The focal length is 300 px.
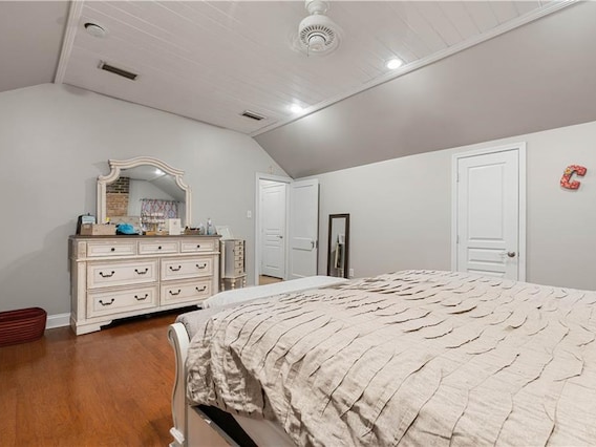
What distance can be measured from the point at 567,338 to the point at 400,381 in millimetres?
603

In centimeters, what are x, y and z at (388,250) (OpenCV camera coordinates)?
(130, 38, 426)

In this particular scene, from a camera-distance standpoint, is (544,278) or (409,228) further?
(409,228)

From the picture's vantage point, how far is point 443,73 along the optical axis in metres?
2.84

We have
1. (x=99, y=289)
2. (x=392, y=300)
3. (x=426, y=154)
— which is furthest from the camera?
(x=426, y=154)

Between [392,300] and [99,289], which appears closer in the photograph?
[392,300]

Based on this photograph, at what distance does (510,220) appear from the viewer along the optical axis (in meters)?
3.17

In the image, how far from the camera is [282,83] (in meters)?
3.28

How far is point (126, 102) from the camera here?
3.82 m

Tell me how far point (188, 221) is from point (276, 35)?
266 centimetres

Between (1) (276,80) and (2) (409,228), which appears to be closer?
(1) (276,80)

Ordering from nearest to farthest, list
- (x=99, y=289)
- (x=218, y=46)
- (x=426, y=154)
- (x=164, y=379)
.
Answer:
(x=164, y=379)
(x=218, y=46)
(x=99, y=289)
(x=426, y=154)

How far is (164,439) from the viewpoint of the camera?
1.58 meters

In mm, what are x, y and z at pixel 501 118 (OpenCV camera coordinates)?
(2093, -1086, 3043)

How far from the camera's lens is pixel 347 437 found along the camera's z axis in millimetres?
687

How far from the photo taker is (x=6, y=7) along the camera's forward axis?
1.99 metres

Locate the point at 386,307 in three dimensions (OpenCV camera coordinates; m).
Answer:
(0.35, 0.33, 1.16)

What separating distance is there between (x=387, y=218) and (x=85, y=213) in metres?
3.75

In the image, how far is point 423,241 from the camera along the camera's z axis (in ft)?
12.7

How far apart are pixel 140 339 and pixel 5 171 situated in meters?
2.12

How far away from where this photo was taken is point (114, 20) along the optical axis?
2351 millimetres

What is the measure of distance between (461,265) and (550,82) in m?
2.01

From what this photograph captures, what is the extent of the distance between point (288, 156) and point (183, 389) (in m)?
4.28
